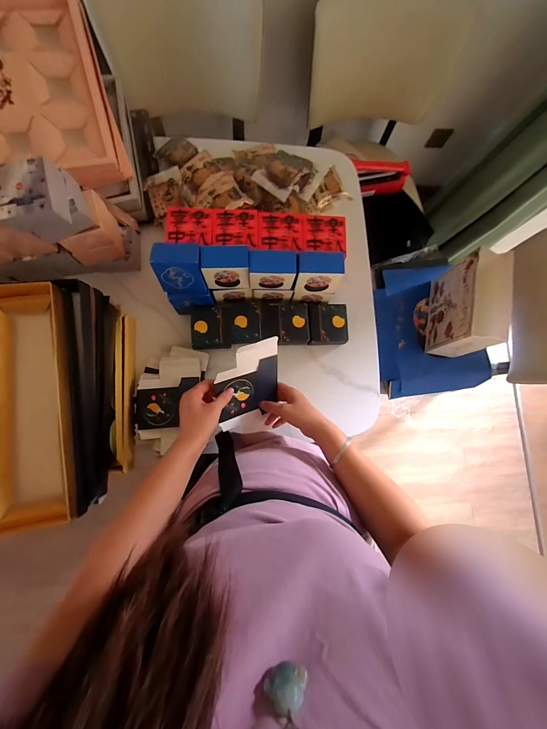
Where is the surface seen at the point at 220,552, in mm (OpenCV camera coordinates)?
(-47, 169, 264)

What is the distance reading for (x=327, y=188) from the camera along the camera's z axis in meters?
0.719

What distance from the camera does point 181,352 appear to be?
64.5 cm

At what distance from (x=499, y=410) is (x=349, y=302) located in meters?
1.181

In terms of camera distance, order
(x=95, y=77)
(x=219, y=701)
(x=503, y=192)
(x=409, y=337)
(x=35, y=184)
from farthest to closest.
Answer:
(x=503, y=192), (x=409, y=337), (x=95, y=77), (x=35, y=184), (x=219, y=701)

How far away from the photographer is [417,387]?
37.96 inches

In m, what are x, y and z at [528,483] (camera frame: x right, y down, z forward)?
(1.182, 0.551, 1.363)

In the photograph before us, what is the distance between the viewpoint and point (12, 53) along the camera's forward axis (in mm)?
529

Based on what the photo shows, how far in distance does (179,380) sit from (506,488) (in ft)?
5.073

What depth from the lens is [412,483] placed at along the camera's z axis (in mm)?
1353

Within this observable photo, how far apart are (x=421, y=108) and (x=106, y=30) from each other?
97.3 cm

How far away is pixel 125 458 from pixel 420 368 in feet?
2.904

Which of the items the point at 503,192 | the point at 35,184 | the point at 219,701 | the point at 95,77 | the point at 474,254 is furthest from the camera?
the point at 503,192

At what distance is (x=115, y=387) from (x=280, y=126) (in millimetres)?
1044

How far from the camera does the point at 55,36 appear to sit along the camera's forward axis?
55.9cm

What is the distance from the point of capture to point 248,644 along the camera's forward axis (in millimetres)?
201

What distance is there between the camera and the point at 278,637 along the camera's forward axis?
207mm

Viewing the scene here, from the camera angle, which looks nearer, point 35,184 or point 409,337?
point 35,184

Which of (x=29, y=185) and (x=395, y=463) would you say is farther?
(x=395, y=463)

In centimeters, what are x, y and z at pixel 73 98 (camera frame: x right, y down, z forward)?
(-37.6, -50.2, 55.5)

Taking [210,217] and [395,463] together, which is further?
[395,463]

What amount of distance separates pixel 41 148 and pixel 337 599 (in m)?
0.841

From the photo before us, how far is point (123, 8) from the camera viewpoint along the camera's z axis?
0.715 meters
